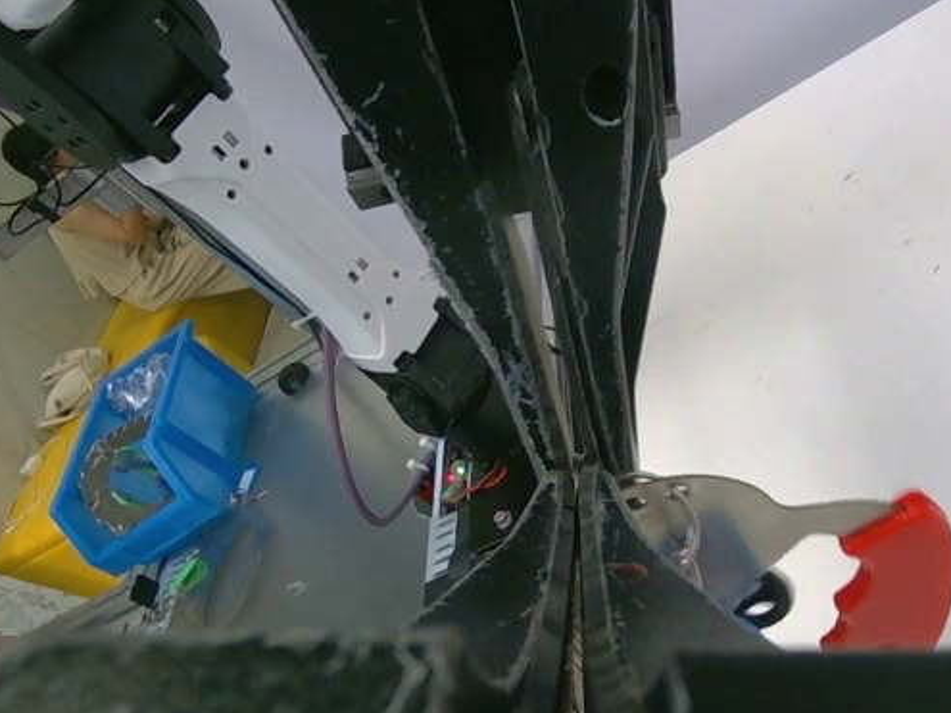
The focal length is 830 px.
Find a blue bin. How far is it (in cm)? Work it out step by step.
Location: (204, 400)
Edges: (69, 539), (239, 374)
Span in the image = √((239 - 69)² + (539 - 374)²) = 237 px
Actual span ≈ 24.3 cm
Distance = focal length · actual span / span in the image = 830 · 24.3 / 237 = 85.1 cm
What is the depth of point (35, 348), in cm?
277.3
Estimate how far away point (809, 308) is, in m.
0.577
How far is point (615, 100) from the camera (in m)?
0.139
